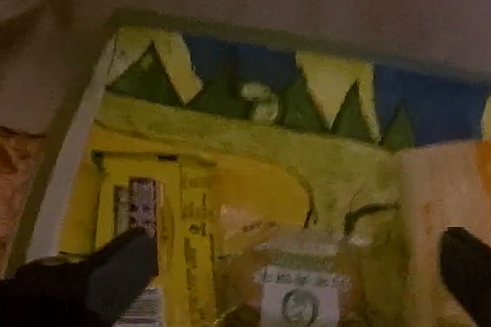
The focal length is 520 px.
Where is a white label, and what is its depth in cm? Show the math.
Pixel: (300, 313)
Opposite edges: (261, 314), (339, 318)
Size in the image = sqrt((339 - 261)^2 + (318 - 314)^2) = 78 px
Physical size: about 2.6 cm
Depth = focal length * physical size / size in the image = 520 * 2.6 / 78 = 17.3 cm
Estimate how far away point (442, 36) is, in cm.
41.7
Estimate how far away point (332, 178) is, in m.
0.277
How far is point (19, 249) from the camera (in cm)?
16.4
